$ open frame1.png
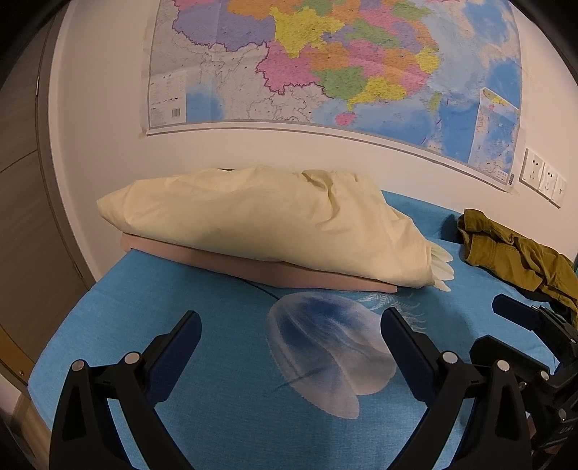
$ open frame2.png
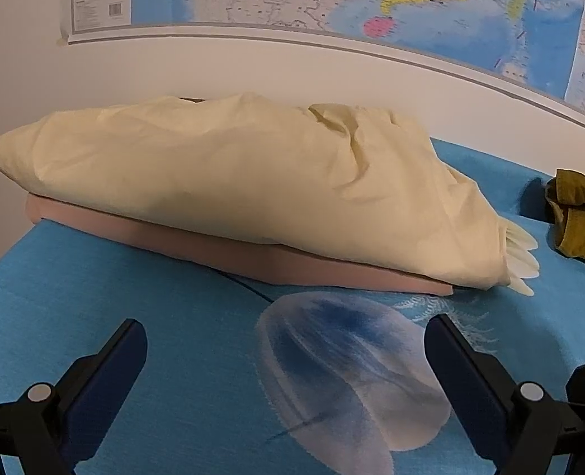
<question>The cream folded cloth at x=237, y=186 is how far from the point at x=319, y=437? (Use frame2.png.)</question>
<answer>around 16.8 centimetres</answer>
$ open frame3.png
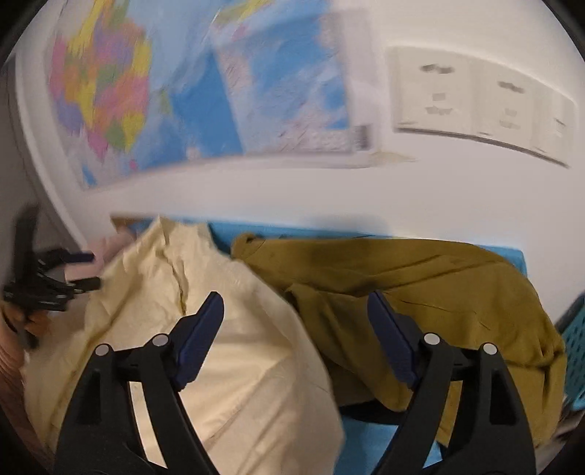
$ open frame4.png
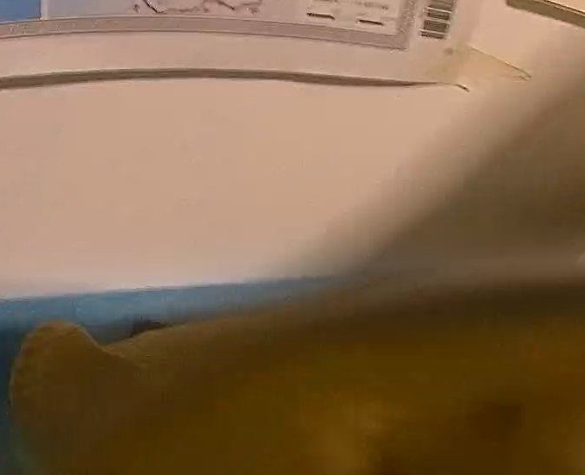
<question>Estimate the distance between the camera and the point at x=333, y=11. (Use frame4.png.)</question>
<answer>around 19.9 centimetres</answer>
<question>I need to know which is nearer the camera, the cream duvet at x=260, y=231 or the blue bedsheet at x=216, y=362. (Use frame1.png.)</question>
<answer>the blue bedsheet</answer>
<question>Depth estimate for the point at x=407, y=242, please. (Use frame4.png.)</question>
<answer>around 27.0 centimetres</answer>
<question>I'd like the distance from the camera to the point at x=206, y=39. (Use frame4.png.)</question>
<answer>around 19.3 centimetres</answer>
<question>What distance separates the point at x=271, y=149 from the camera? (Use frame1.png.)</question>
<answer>around 42.3 centimetres</answer>
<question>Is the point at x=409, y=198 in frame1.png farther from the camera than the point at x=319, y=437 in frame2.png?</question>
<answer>yes</answer>
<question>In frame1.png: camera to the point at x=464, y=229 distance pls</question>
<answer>around 33.8 centimetres</answer>
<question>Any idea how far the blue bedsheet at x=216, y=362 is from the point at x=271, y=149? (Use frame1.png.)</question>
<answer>around 39.5 centimetres</answer>
